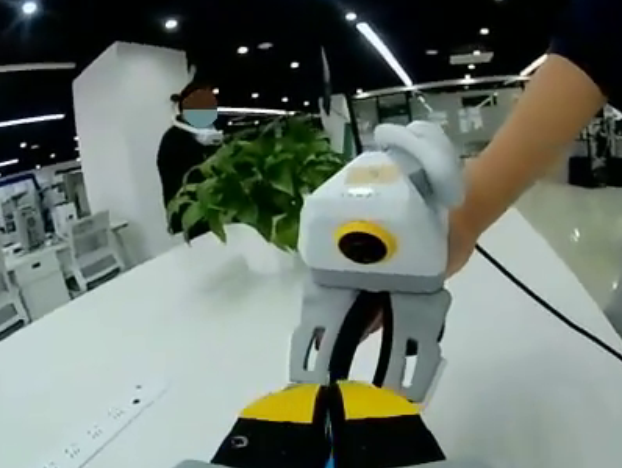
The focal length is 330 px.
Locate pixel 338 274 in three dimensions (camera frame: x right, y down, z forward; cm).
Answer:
(1.5, 2.2, 17.7)

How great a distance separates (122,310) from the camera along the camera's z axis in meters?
0.646

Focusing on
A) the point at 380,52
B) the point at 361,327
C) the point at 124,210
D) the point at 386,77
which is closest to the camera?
the point at 361,327

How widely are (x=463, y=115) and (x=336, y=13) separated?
9.239ft

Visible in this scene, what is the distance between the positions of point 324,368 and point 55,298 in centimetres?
258.9

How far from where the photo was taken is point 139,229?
2700 mm

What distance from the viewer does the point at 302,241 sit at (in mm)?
166

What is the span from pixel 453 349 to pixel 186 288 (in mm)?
595

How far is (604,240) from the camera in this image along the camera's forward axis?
2219mm

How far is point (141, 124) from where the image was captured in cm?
271.8

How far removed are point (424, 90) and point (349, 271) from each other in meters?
5.768

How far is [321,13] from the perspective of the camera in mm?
3358

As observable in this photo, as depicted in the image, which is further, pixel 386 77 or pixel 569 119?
pixel 386 77

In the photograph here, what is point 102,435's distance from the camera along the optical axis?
274mm

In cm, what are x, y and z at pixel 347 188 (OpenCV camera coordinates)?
(1.6, -2.0, 14.5)

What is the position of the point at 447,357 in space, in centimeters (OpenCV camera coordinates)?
(15.7, 14.3, 33.9)

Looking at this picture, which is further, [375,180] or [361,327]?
[361,327]

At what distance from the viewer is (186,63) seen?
3.292 m

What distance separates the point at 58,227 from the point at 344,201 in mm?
3581

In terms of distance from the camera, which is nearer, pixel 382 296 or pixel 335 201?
pixel 335 201

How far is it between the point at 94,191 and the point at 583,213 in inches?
218.40

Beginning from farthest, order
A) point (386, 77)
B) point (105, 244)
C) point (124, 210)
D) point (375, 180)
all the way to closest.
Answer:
1. point (386, 77)
2. point (124, 210)
3. point (105, 244)
4. point (375, 180)

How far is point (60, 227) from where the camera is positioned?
2.573m
